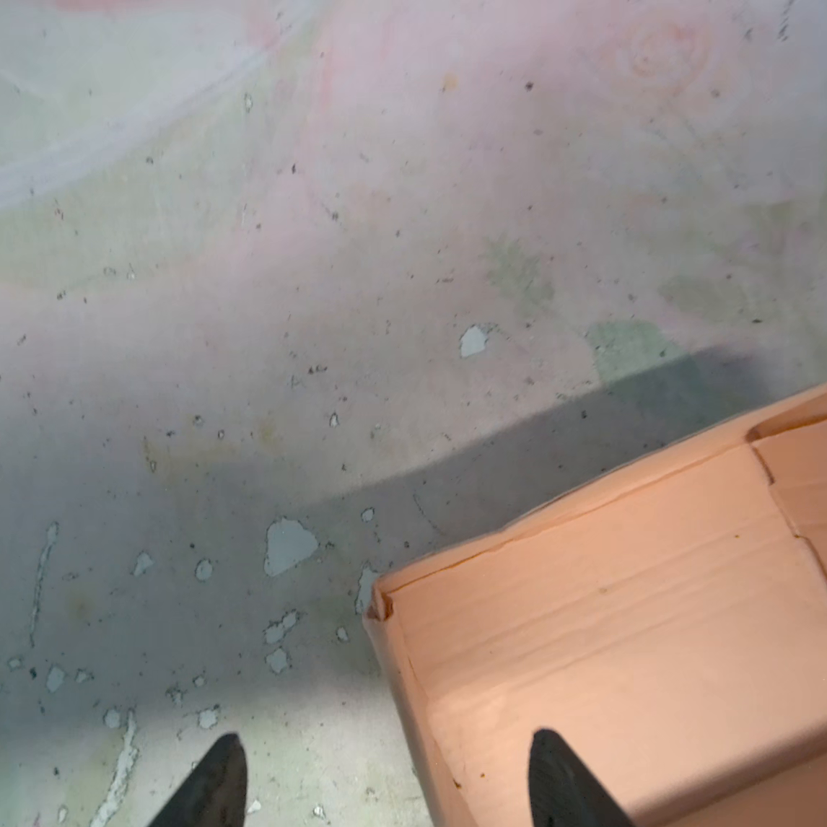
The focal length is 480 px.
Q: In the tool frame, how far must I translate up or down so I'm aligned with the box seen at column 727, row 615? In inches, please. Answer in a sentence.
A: The TCP, moving up or down in the tool frame to center on the box seen at column 727, row 615, needs to go 1.2 in down.
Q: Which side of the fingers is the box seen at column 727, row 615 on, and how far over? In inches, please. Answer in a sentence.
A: Seen from the wrist camera, the box seen at column 727, row 615 is offset from the fingertips by 4.8 in right.
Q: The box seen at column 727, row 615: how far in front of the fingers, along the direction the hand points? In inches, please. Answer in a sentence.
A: The approach-axis offset between the TCP and the box seen at column 727, row 615 is 2.7 in.
